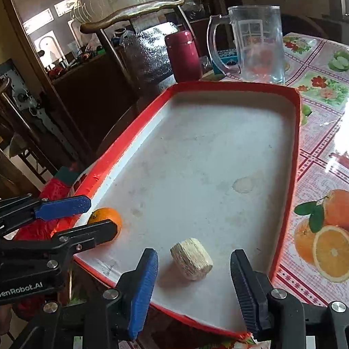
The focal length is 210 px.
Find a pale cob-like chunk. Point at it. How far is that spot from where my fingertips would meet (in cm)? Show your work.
Where the fingertips would meet: pixel (194, 258), depth ≈ 12.9 cm
Pale cob-like chunk: pixel (191, 263), depth ≈ 13.9 cm
Ahead = object depth − fingertip depth = 13.9 − 12.9 = 1.0 cm
Right of the fingertips ≈ -0.2 cm
Down from the fingertips ≈ 0.7 cm
Straight-line distance = √(ahead² + right² + down²) = √(1.0² + (-0.2)² + 0.7²) = 1.2 cm
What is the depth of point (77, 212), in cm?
19.0
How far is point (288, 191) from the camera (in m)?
0.171
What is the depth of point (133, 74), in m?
0.608
